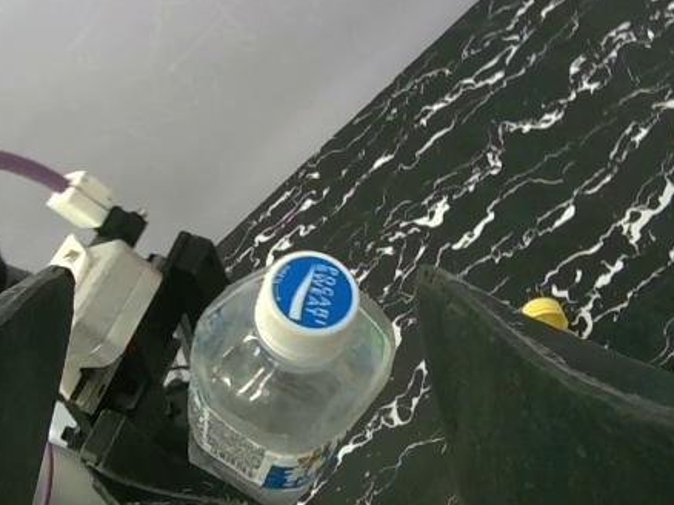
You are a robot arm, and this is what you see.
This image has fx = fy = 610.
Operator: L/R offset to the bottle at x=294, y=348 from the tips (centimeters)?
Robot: Right 1.4 centimeters
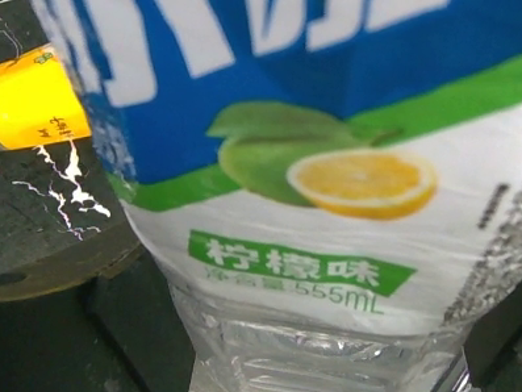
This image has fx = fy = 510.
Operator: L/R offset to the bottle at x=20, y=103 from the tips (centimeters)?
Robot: Left 16.7 centimeters
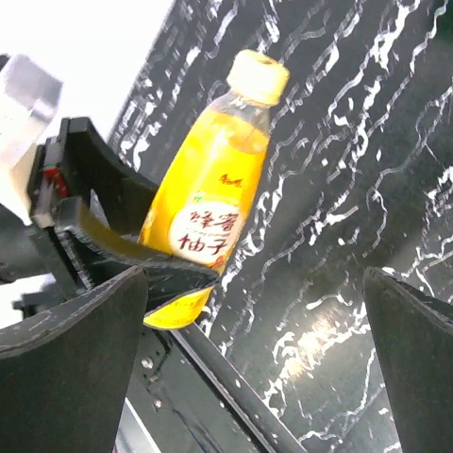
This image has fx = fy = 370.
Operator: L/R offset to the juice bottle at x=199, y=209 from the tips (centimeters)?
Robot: Left 3.6 centimeters
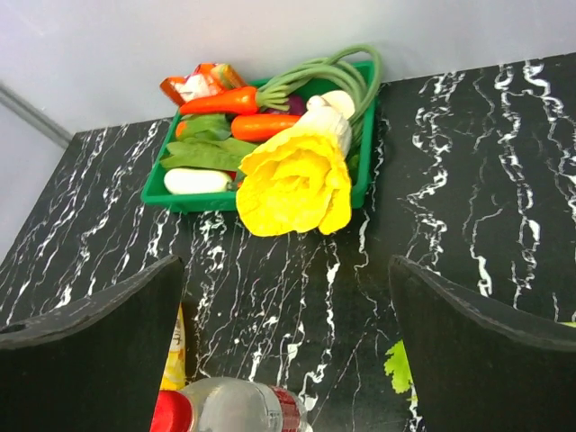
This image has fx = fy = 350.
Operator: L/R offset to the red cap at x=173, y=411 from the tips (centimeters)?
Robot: Left 7.0 centimeters
